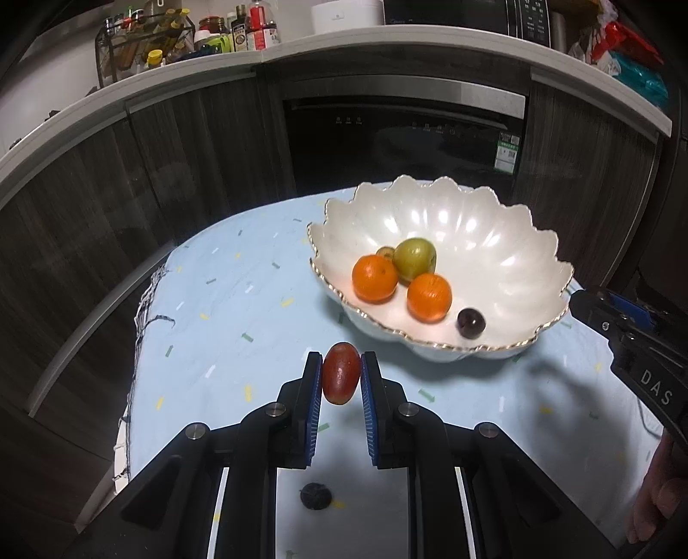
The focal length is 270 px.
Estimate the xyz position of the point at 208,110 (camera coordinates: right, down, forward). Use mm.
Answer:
(-298, -416, 432)

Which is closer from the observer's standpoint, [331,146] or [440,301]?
[440,301]

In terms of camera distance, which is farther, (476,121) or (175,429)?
(476,121)

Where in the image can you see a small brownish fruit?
(385, 251)

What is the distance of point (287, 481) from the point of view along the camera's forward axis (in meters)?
0.154

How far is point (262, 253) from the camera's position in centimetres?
34.8

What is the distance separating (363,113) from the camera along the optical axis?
1.604ft

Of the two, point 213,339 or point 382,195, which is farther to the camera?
point 382,195

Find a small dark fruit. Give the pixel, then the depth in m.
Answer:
(472, 323), 0.212 m

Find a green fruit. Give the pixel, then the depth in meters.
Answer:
(416, 260), 0.251 meters

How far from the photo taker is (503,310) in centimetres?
23.4

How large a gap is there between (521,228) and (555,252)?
0.064 metres

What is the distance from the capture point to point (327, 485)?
5.99 inches

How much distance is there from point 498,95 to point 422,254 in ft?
1.278

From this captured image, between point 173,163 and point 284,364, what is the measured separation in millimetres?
500

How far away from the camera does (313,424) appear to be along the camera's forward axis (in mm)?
77

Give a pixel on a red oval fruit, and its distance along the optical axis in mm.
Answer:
(340,379), 109 mm

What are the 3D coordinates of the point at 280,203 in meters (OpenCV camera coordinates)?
(-0.108, -0.165, 0.453)

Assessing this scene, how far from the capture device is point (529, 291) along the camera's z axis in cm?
23.1

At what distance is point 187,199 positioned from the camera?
49.9cm

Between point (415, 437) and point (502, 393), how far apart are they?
179 millimetres
